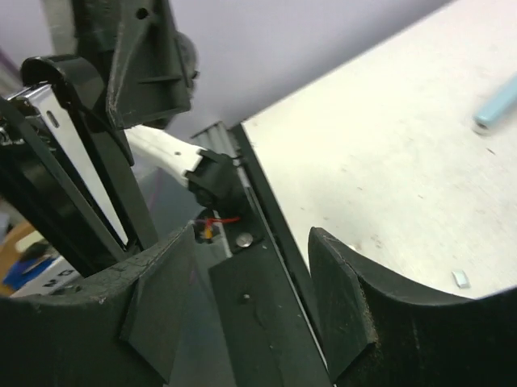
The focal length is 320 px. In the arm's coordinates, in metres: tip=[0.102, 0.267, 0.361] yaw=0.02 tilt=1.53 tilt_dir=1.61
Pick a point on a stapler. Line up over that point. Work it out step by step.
Stapler: at (65, 154)
Going straight down, the gripper lands at: (368, 360)
Offset right in the image ≈ -0.065 m
Offset up in the image ≈ 0.024 m
Image right, in the arm's axes = (cos(yaw), sin(yaw)) = (cos(0.02), sin(0.02)) = (1.000, 0.020)
Image up, in the arm's axes = (-sin(yaw), cos(yaw)) = (-0.020, 1.000)
Move = offset right × image right + offset up × image up = -0.065 × (1.000, 0.020) + 0.024 × (-0.020, 1.000) = (-0.065, 0.023) m
New position = tip + move = (0.102, 0.267) + (-0.065, 0.023) = (0.037, 0.290) m
Distance to move = √((-0.065)² + 0.023²) = 0.069 m
Lined up to begin with (within 0.02 m)? 0.069 ≥ 0.02, so no
